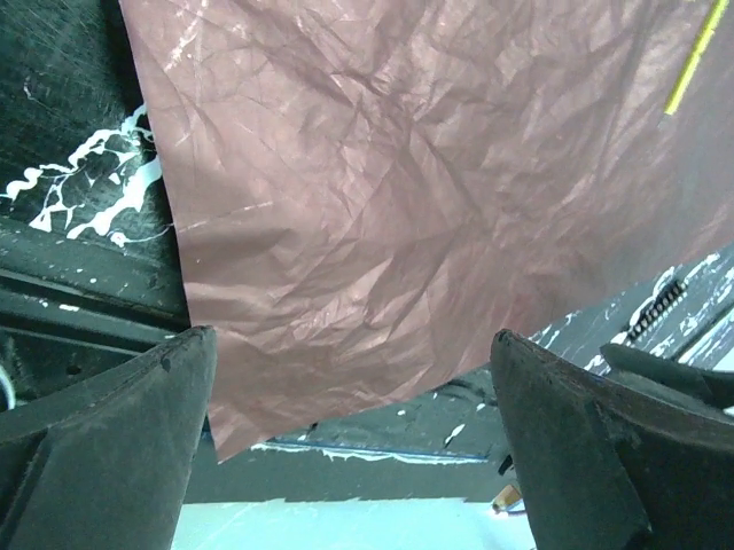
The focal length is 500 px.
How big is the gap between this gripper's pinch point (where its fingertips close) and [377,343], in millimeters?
130

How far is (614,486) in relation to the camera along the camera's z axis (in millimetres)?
78

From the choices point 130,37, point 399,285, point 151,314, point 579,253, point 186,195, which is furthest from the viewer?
point 579,253

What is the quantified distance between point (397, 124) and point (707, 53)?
231mm

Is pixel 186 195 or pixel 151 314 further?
pixel 151 314

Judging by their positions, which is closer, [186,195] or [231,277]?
[186,195]

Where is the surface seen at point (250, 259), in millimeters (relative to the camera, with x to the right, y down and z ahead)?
(-48, -6, 203)

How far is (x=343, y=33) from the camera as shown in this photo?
0.192m

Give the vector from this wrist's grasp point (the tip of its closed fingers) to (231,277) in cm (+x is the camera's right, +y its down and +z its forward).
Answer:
(-5.1, -1.8, 5.3)

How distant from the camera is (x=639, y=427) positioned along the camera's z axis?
76mm

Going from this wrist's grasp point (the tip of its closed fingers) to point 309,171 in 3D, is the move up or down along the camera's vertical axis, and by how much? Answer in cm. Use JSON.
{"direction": "up", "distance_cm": 6.2}

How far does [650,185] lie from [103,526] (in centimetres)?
39.5

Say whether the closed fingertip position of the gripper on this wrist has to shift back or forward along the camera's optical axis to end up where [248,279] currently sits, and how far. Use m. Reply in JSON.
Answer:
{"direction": "forward", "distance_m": 0.059}

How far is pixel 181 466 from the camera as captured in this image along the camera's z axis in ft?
0.402

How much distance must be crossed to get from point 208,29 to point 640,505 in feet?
0.579

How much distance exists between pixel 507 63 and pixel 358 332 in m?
0.153

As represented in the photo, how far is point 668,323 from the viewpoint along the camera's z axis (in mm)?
552

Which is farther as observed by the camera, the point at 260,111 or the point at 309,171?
the point at 309,171

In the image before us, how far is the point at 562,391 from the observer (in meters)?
0.098

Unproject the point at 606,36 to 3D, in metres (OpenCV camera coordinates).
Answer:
(0.126, -0.126, 0.263)

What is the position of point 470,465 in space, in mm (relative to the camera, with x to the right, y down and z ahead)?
(103, 190, 492)

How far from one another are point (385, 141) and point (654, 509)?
0.183m

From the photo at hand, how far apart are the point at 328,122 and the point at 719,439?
0.559 ft

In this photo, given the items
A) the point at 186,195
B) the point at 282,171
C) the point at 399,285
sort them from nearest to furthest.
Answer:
the point at 186,195 < the point at 282,171 < the point at 399,285

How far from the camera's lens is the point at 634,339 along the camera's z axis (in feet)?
1.708

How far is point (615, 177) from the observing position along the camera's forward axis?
0.339 metres

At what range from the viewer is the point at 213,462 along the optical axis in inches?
11.68
